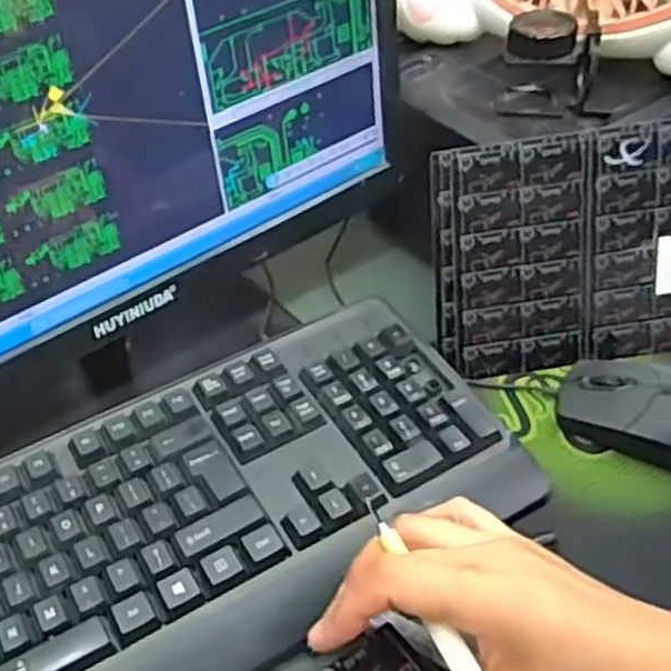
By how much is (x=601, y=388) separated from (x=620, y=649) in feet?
0.692

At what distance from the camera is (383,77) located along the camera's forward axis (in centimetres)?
52.1

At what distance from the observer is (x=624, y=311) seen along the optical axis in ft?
1.780

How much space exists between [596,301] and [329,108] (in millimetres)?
207

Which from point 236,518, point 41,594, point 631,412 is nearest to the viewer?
point 41,594

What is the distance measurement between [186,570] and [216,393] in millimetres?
109

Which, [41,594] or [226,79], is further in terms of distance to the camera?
[226,79]

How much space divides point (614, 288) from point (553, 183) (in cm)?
8.2

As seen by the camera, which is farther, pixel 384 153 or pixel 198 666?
pixel 384 153

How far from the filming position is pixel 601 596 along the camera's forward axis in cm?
33.7

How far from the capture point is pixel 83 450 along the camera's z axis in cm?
42.6

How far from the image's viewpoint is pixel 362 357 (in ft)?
1.607

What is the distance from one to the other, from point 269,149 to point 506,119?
15.6cm

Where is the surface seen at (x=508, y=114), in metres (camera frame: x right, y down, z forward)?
(0.106, -0.142, 0.528)

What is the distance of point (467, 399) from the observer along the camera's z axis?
478 mm

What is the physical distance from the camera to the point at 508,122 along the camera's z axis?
20.71 inches

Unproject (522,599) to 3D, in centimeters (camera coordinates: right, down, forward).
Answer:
(6.8, 9.9, 32.1)

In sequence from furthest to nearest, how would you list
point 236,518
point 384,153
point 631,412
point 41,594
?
point 384,153 → point 631,412 → point 236,518 → point 41,594

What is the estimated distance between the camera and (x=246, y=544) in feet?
1.327

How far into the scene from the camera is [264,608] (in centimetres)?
39.3

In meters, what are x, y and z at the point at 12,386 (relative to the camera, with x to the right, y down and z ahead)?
(-0.205, 0.032, 0.479)

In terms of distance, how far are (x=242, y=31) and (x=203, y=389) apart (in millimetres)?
204
